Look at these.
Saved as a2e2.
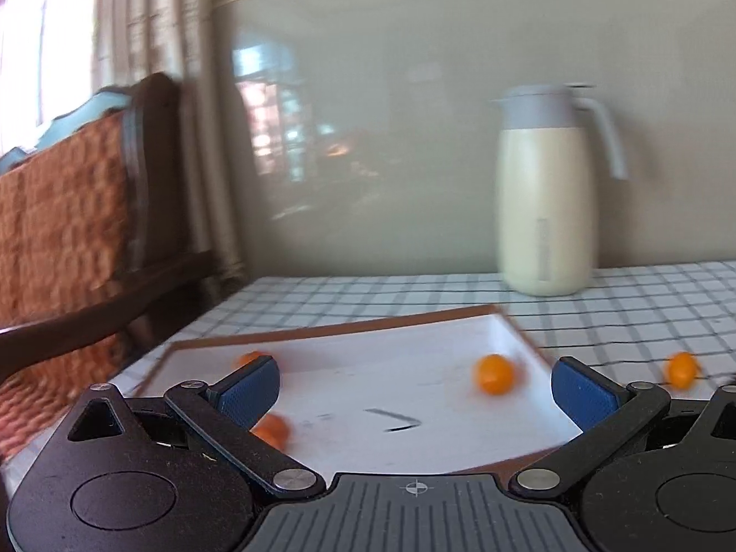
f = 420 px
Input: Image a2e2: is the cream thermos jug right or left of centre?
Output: right
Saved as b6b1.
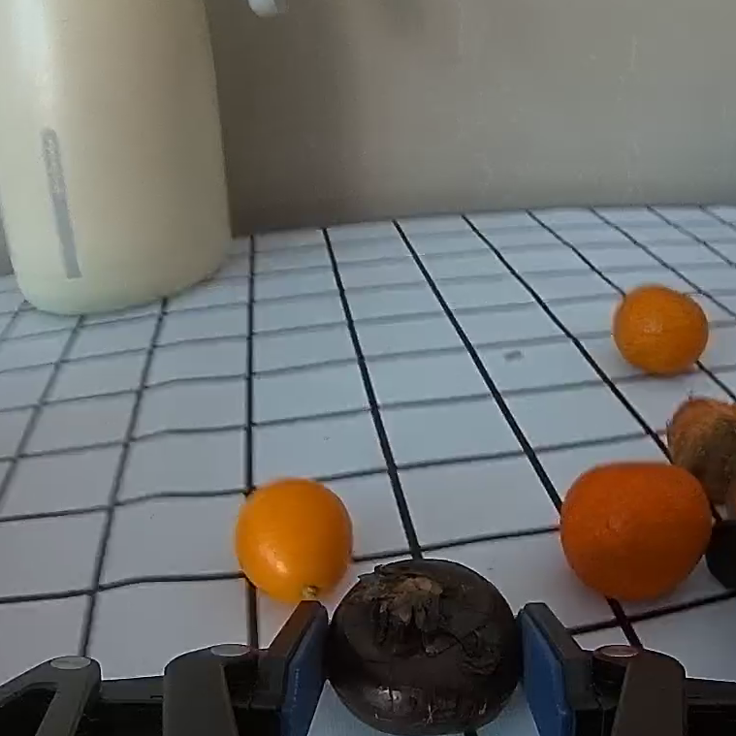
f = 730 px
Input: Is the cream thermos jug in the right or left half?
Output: left
